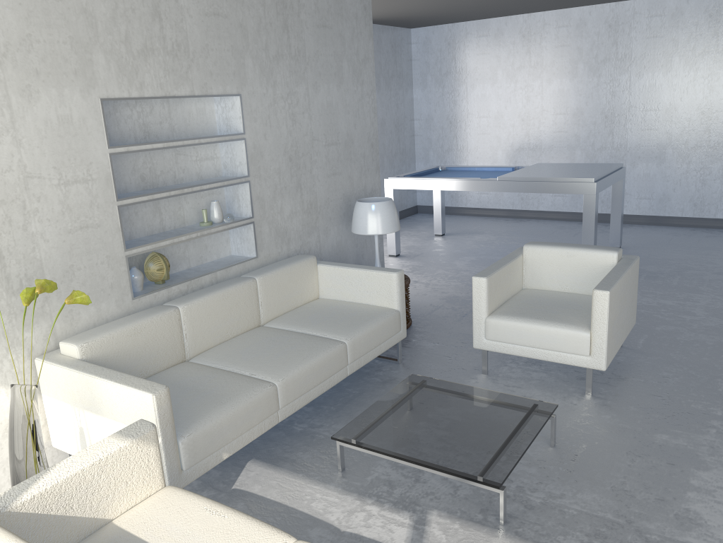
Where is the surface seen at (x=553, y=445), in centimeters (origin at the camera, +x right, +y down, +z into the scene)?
(89, 80, 289)

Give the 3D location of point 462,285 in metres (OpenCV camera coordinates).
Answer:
(0.88, 0.12, 5.45)

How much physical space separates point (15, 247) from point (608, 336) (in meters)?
2.84

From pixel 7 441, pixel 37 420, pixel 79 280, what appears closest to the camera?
pixel 37 420

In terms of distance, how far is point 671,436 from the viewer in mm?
2921

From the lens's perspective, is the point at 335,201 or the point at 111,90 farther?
the point at 335,201

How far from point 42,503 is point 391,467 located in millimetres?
1484

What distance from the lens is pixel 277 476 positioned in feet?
9.17

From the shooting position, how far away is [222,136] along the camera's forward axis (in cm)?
357

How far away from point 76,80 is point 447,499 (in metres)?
2.43

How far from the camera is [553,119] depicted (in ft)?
25.2

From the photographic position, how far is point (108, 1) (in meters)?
2.91

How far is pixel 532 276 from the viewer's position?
398 cm

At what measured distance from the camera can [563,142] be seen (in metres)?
7.68

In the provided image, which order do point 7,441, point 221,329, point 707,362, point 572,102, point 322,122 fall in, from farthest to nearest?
point 572,102 → point 322,122 → point 707,362 → point 221,329 → point 7,441

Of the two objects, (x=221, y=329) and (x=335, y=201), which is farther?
(x=335, y=201)

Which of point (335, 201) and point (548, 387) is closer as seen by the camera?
point (548, 387)

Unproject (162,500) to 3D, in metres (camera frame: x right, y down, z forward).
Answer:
(-0.65, 0.74, 2.03)

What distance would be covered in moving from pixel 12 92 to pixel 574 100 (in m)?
6.45

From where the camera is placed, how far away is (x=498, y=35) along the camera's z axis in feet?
25.5

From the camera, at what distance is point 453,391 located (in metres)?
3.08

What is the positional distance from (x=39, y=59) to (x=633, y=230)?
6.32 meters

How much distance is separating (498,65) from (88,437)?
682 cm
